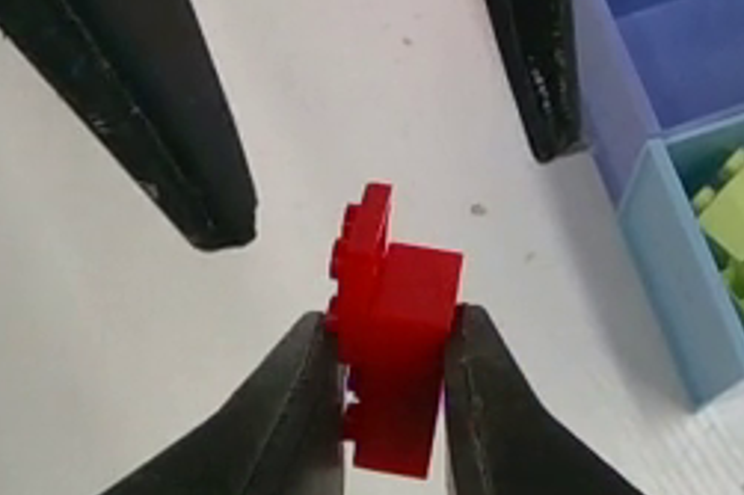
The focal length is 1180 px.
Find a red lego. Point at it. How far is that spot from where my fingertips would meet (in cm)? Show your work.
Where the fingertips would meet: pixel (397, 338), depth ≈ 14.9 cm
Red lego: pixel (395, 303), depth ≈ 13.9 cm
Ahead = object depth - fingertip depth = 13.9 - 14.9 = -1.0 cm
Right of the fingertips ≈ 0.0 cm
Down from the fingertips ≈ -0.5 cm
Straight-line distance = √(ahead² + right² + down²) = √((-1.0)² + 0.0² + (-0.5)²) = 1.1 cm
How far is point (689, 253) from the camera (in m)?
0.340
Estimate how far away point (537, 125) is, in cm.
12.9
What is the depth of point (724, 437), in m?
0.387
